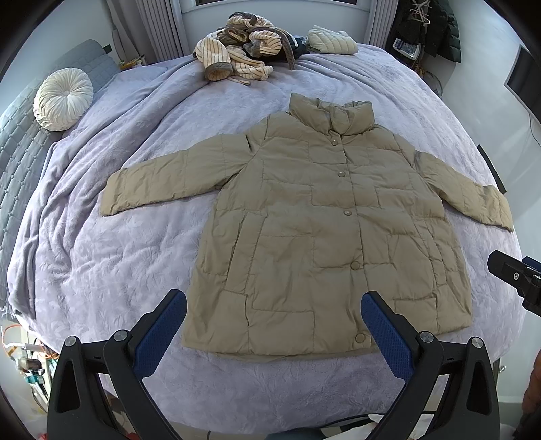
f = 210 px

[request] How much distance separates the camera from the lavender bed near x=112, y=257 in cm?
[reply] 37.4 centimeters.
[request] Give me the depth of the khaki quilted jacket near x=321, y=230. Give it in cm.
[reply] 35.8 centimeters.
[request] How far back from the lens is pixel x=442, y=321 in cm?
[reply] 26.3 centimeters.
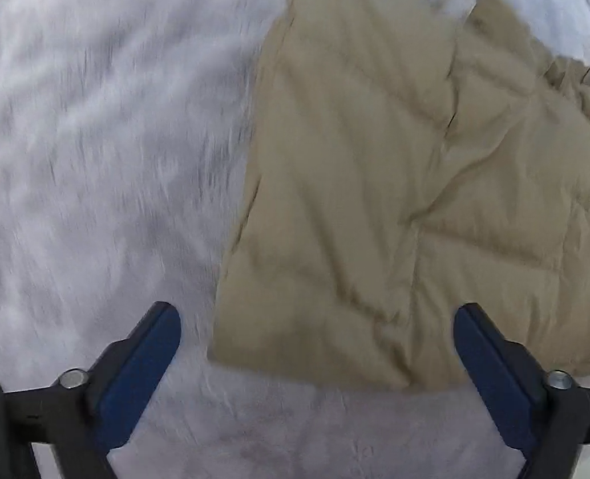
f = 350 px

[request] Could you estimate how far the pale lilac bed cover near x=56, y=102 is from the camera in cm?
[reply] 19.7 centimeters.
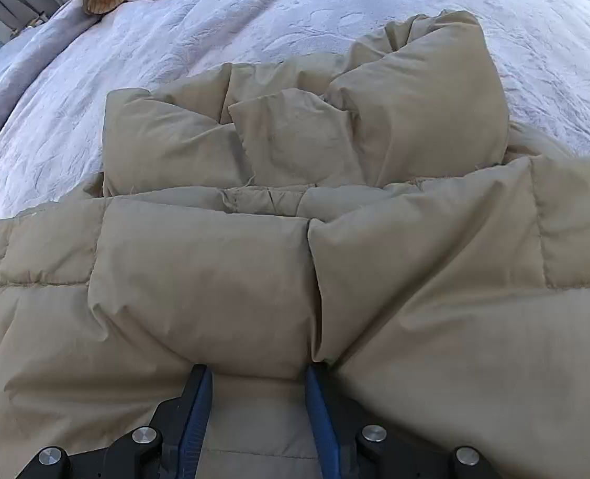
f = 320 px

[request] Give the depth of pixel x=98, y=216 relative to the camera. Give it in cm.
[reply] 13.2 centimeters.
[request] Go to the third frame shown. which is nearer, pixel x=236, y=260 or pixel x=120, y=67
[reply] Pixel x=236, y=260.
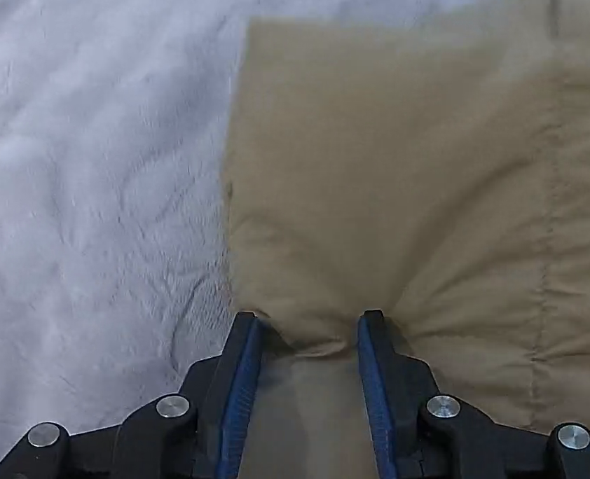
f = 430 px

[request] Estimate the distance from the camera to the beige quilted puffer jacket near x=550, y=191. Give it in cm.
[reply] 9.7 centimeters.
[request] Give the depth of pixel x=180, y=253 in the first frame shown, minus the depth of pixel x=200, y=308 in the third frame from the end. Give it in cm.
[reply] 17.6 centimeters.
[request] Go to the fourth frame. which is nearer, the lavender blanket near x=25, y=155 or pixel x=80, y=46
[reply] The lavender blanket near x=25, y=155.
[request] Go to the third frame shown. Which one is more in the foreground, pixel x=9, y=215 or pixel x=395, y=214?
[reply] Pixel x=395, y=214.
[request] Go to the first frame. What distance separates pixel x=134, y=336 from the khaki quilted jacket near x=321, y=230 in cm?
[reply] 32.8 centimeters.
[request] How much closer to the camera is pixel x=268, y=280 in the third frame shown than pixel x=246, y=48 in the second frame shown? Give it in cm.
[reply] 12.9 centimeters.
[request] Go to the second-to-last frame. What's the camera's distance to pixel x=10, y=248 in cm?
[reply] 13.9 centimeters.
